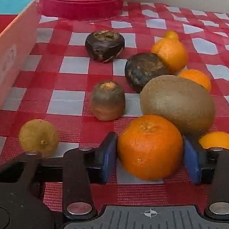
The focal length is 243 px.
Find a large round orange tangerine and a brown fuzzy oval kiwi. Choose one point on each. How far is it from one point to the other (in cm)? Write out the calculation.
Large round orange tangerine: at (150, 147), depth ≈ 13.6 cm
Brown fuzzy oval kiwi: at (177, 104), depth ≈ 15.9 cm
Difference in the image plane ≈ 2.9 cm
Depth difference = 15.9 − 13.6 = 2.3 cm
Straight-line distance = √(difference in the image plane² + depth difference²) = √(2.9² + 2.3²) = 3.7 cm
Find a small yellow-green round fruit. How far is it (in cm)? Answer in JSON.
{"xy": [39, 137], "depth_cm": 13.8}
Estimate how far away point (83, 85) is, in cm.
22.4
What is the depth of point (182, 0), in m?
0.516
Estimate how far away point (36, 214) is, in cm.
5.4
